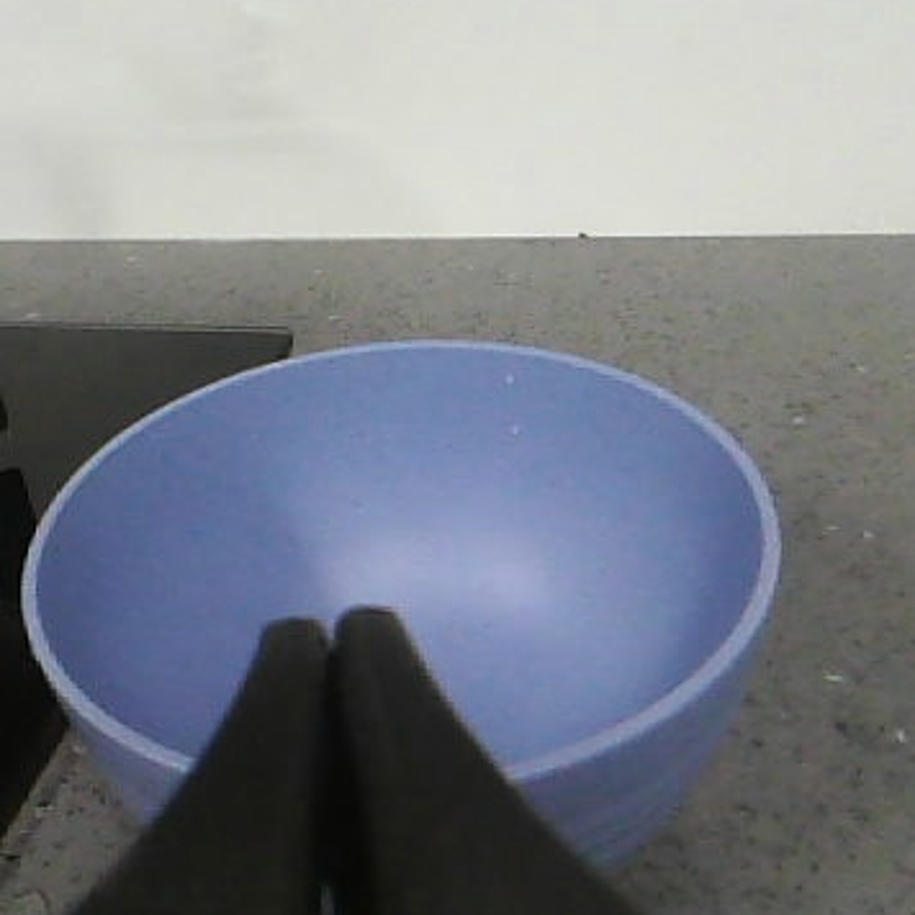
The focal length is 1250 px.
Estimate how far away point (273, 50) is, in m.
0.56
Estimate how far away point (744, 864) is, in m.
0.26
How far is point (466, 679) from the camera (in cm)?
30.0
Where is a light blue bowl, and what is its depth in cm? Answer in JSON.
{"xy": [566, 533], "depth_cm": 30.5}
